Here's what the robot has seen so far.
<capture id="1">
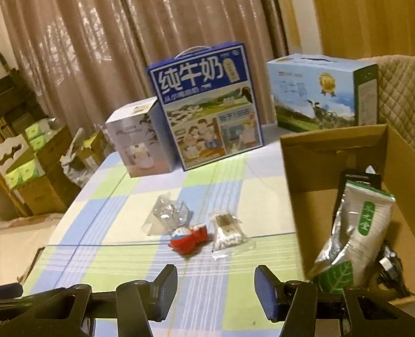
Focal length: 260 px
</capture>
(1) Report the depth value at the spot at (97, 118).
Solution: 1.83 meters
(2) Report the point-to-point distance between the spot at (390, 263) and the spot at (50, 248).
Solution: 0.72 meters
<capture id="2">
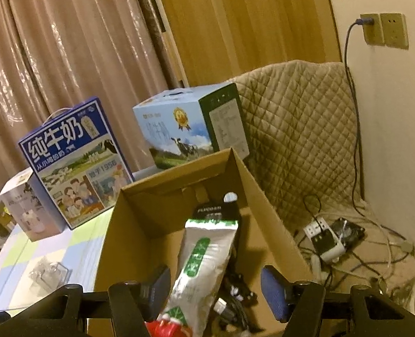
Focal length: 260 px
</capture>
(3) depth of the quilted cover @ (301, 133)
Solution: 0.78 meters
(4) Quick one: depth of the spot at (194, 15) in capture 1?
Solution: 1.43 meters
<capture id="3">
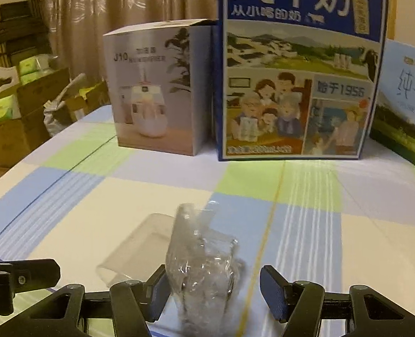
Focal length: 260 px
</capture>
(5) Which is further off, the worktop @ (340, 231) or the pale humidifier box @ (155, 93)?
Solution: the pale humidifier box
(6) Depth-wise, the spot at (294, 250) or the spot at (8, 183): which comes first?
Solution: the spot at (294, 250)
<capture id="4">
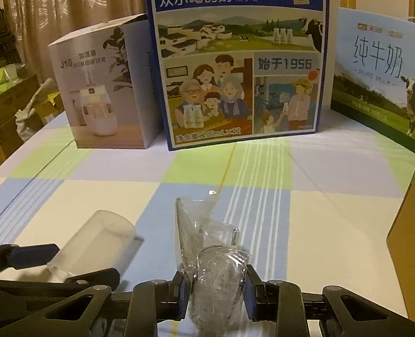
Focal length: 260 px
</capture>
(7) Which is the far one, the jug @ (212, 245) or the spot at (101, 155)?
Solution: the spot at (101, 155)
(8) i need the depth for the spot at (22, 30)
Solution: 1.29 meters
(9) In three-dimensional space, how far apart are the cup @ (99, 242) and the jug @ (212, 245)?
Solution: 0.15 meters
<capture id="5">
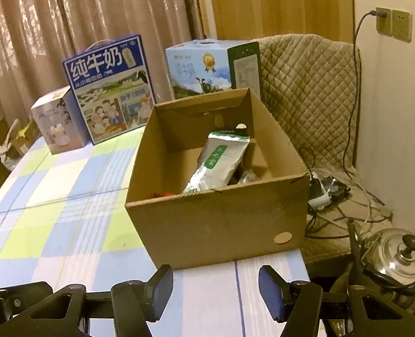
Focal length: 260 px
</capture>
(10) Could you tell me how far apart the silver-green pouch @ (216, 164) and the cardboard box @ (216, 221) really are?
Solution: 0.16 meters
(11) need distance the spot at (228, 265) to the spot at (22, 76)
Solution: 2.01 meters
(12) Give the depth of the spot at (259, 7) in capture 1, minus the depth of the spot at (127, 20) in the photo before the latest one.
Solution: 0.98 meters
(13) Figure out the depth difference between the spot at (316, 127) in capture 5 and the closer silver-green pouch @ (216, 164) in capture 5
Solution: 0.47 meters
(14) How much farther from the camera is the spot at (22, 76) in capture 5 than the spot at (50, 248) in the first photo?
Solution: 0.96 meters
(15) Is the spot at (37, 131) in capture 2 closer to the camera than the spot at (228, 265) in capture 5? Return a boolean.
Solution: false
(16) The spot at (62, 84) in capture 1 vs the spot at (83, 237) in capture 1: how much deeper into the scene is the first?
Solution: 1.13 meters
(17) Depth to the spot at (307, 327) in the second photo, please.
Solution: 0.06 meters
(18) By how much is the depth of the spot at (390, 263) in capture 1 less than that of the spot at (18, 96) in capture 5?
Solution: 1.33 meters
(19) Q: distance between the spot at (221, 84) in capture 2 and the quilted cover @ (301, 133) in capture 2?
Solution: 0.31 meters
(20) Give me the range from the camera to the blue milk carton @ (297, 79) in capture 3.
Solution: 0.31 meters
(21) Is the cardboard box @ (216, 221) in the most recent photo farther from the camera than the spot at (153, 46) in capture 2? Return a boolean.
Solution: false
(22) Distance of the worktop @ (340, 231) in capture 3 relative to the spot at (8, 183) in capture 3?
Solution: 0.47 meters
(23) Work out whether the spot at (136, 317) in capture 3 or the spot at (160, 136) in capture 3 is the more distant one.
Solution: the spot at (160, 136) in capture 3
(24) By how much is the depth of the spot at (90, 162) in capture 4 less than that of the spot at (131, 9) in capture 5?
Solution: 1.07 meters
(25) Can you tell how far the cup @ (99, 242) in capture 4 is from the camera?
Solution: 0.24 meters
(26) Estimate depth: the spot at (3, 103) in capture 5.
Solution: 1.61 meters
